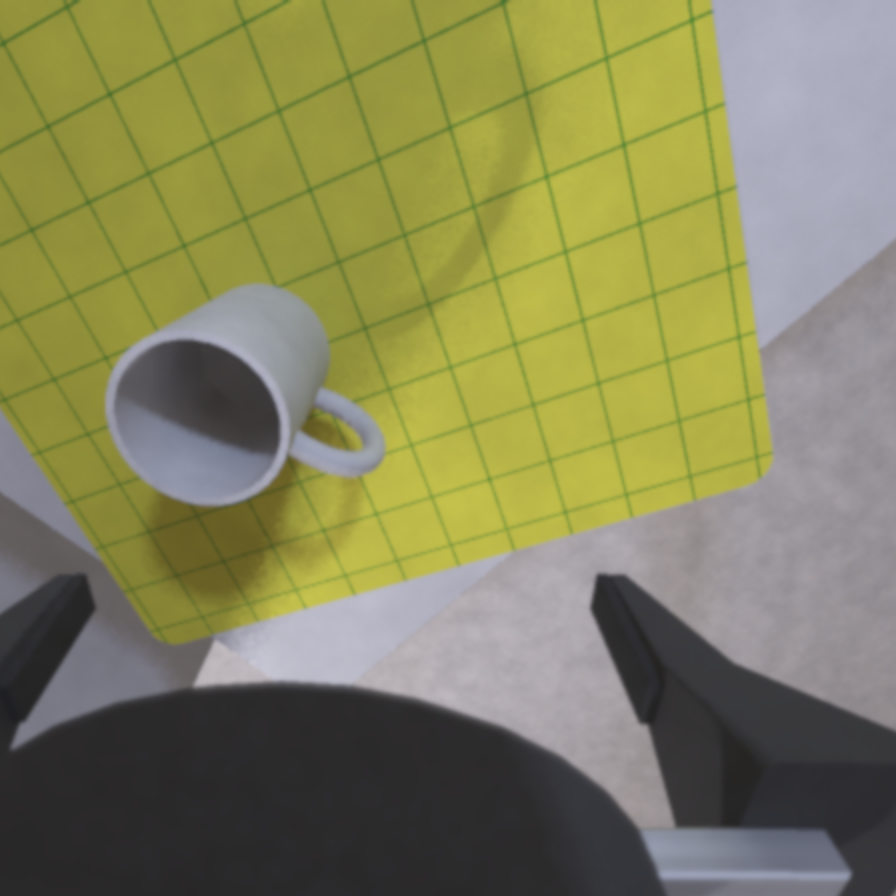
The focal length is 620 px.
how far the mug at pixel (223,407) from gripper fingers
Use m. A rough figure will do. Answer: My estimate: 0.20 m.
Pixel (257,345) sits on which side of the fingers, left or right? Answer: Left for pixel (257,345).
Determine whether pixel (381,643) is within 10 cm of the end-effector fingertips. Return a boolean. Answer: false
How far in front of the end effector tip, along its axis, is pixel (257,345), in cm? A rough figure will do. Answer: 11 cm from the fingertips.
